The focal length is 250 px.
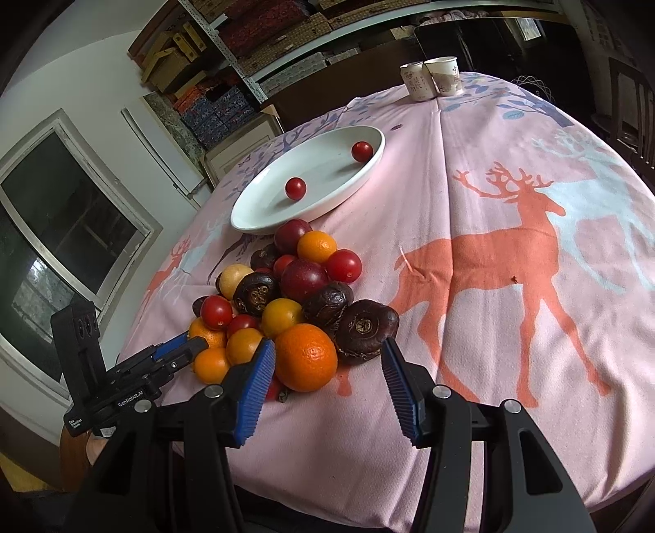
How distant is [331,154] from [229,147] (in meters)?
1.29

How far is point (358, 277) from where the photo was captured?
0.20 m

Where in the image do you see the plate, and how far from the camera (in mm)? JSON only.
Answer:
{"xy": [319, 172], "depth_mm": 374}

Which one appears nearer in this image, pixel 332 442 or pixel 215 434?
pixel 215 434

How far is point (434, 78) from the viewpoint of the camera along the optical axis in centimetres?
37.0

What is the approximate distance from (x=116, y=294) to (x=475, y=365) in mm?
1493

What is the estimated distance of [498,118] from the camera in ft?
0.80

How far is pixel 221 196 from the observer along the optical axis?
609 millimetres

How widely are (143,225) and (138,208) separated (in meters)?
0.12

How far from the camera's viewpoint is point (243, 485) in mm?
123

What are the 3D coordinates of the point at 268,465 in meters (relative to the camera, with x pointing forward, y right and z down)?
(0.128, -0.040, 0.120)

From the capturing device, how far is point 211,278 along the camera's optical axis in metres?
0.35

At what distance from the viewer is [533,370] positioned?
0.10m

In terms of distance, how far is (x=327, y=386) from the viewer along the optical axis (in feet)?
0.51

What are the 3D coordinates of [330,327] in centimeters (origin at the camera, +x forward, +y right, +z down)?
(17.1, 0.1, 3.3)

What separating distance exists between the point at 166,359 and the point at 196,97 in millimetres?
1796

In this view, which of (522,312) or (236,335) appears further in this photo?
(236,335)

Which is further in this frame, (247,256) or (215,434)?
(247,256)

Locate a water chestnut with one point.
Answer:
[364, 328]
